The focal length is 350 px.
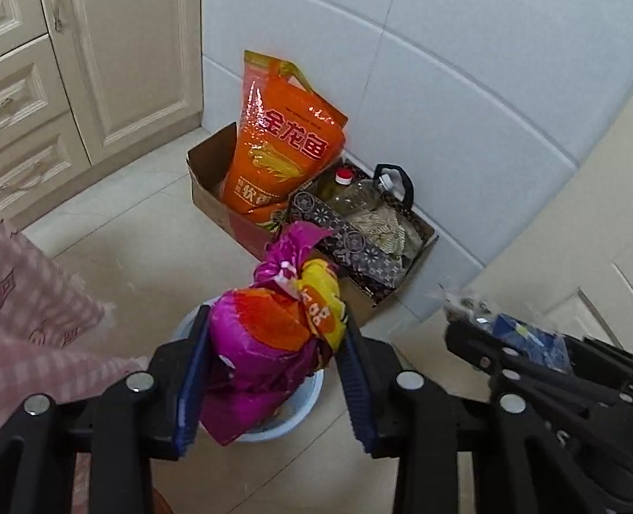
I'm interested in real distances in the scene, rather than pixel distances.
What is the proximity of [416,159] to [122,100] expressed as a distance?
76.4cm

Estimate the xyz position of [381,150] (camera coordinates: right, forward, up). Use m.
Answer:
(0.135, 0.683, 0.211)

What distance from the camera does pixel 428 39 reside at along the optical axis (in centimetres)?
46.6

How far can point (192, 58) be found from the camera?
85.5 cm

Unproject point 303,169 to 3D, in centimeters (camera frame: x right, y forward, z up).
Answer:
(-2.7, 76.3, 19.1)

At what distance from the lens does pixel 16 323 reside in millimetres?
218

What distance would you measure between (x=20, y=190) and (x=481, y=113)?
3.540 ft

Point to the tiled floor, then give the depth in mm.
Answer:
(130, 220), 898 mm

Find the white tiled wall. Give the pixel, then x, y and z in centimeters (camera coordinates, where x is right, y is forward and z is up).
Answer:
[469,14], at (23.8, 39.2, 34.1)

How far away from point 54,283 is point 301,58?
0.635 m

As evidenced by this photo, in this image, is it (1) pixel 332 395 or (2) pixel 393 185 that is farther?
(1) pixel 332 395

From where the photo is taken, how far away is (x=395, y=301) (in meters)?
0.944

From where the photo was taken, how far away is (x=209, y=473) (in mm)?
641

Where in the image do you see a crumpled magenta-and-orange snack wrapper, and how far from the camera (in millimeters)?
(268, 341), 98 millimeters

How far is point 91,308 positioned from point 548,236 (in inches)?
23.26

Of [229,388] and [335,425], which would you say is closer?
[229,388]

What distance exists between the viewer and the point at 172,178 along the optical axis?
3.266ft

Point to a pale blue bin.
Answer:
(297,407)

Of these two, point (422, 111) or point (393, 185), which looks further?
point (393, 185)

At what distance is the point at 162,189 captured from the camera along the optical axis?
3.179 ft

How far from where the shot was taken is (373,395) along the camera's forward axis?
7.9cm
